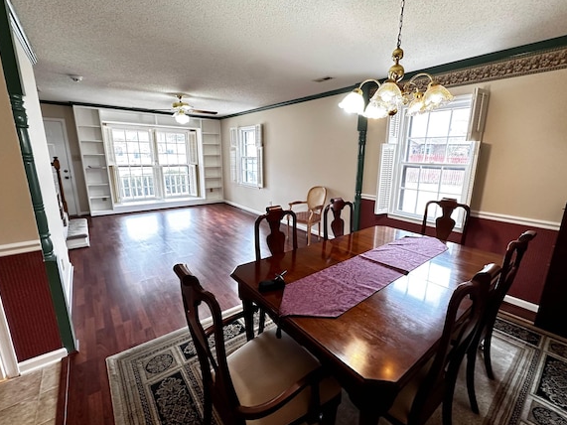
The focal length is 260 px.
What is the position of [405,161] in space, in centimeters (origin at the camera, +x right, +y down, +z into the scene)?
(156, -65, 323)

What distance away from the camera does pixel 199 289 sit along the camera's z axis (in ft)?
2.87

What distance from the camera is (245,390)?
1101mm

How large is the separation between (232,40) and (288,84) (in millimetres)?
1476

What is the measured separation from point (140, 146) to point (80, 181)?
4.73ft

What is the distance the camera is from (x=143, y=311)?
2434 millimetres

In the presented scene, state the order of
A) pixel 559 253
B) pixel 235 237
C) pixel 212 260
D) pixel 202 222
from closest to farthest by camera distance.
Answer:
pixel 559 253 → pixel 212 260 → pixel 235 237 → pixel 202 222

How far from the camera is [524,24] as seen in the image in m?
1.81

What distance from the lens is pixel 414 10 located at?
170 centimetres

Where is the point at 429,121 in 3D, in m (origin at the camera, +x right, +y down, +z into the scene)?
(1.71, -1.07, 2.96)

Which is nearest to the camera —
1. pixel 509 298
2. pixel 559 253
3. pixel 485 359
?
pixel 485 359

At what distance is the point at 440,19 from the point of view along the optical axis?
1.80 m

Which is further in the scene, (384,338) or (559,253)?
(559,253)

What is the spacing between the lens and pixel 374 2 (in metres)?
1.63

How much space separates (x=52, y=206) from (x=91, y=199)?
3935mm

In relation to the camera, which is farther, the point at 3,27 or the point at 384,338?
the point at 3,27

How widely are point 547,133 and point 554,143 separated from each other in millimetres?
101

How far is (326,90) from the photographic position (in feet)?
12.8

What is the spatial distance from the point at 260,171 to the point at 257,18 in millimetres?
3784

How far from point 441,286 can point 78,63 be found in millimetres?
4008

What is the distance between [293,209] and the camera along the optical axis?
5.02 metres

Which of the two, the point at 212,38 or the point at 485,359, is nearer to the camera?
the point at 485,359

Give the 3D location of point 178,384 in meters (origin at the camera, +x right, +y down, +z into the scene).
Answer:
(-0.67, 1.09, 1.66)
